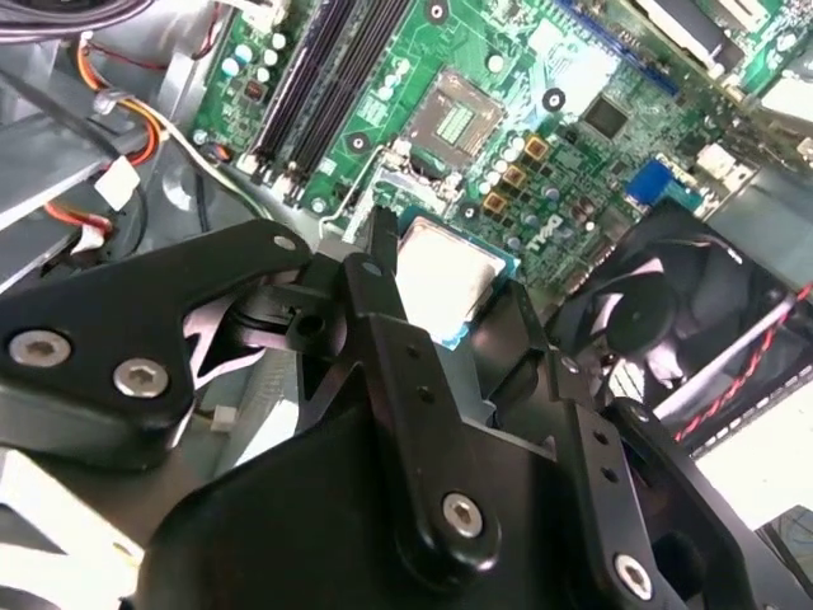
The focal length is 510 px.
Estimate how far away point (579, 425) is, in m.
0.10
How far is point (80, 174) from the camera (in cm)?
19.5
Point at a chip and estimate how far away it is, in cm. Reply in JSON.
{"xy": [602, 115], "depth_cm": 26.6}
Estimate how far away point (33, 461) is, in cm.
6.0
